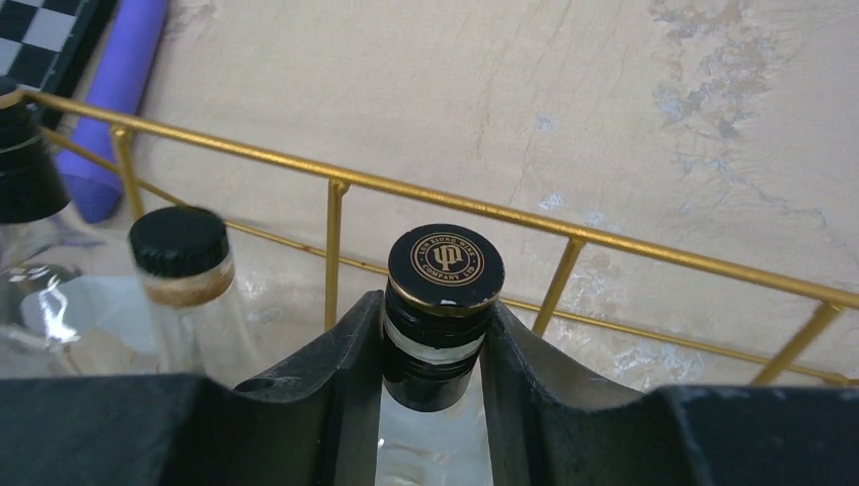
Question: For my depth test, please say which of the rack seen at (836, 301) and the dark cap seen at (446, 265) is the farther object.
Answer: rack

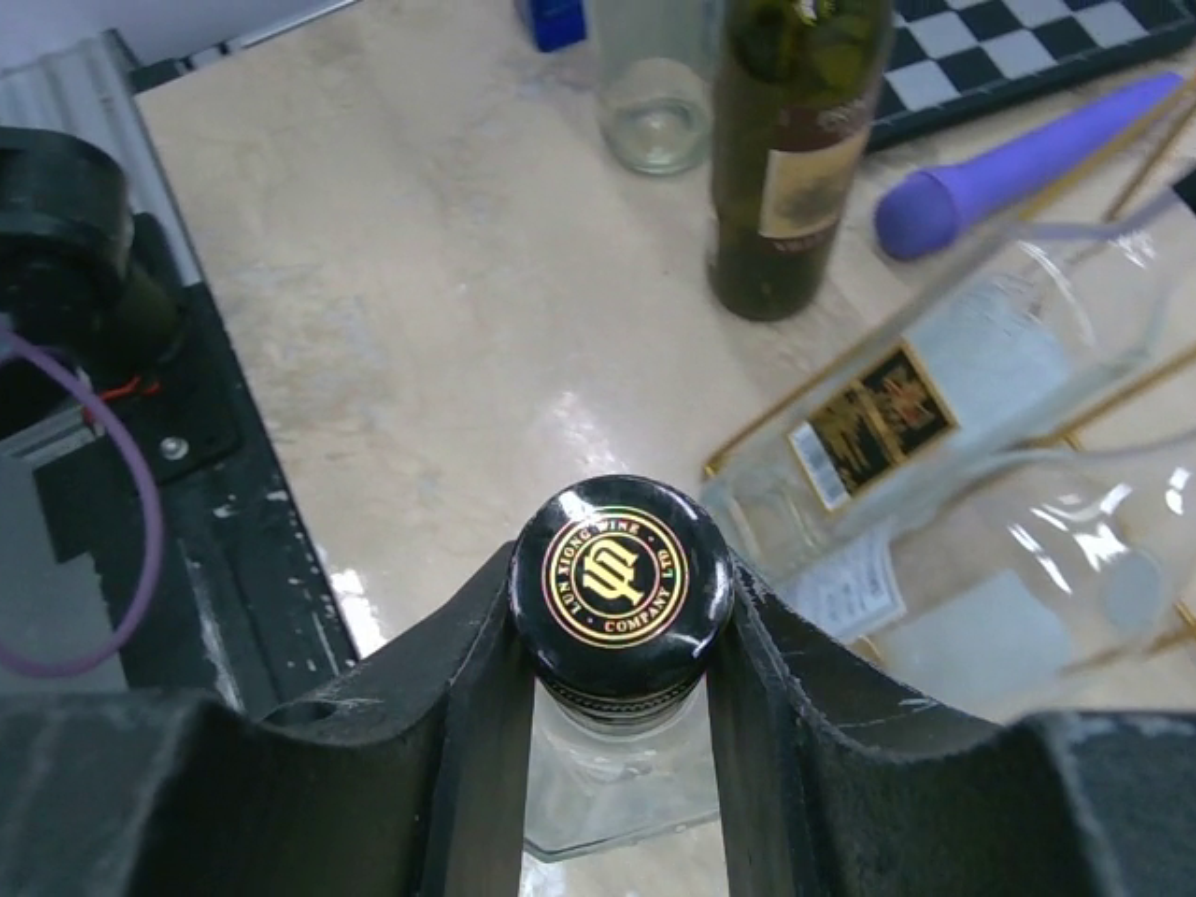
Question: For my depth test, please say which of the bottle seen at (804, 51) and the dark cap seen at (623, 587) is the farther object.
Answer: bottle

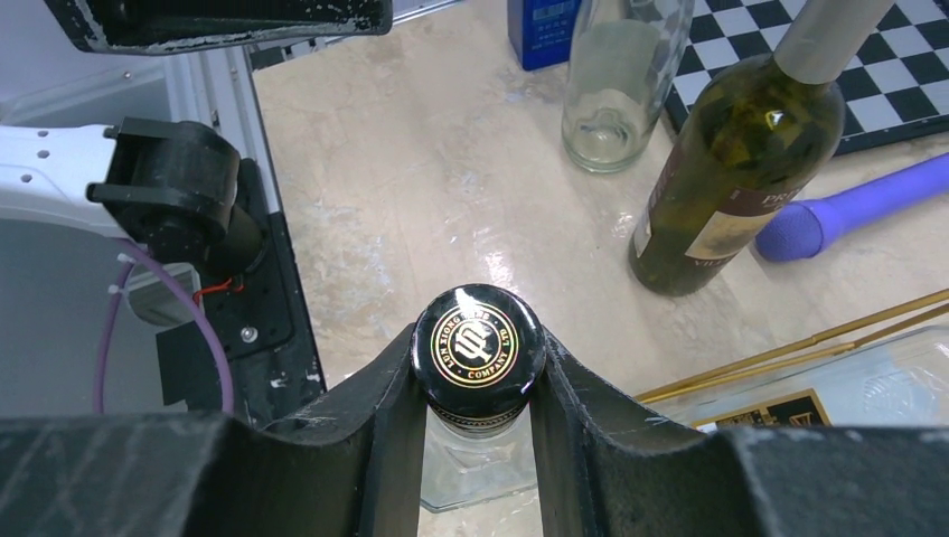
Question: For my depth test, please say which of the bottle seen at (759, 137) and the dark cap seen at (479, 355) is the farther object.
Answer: bottle

